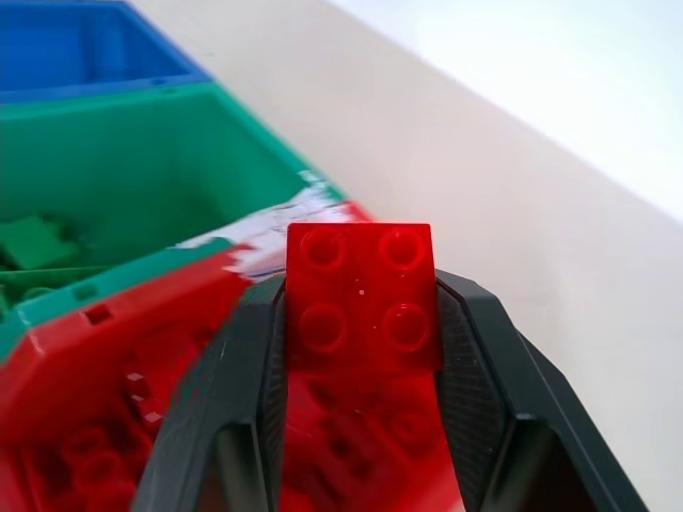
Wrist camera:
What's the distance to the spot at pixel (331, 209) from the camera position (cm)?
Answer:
19.7 cm
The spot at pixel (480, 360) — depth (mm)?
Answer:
63 mm
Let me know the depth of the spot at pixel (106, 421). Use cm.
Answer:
14.5 cm
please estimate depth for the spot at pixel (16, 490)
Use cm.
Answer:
12.4 cm
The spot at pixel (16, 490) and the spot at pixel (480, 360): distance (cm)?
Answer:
14.1 cm
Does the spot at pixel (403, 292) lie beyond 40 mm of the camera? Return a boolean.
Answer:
true
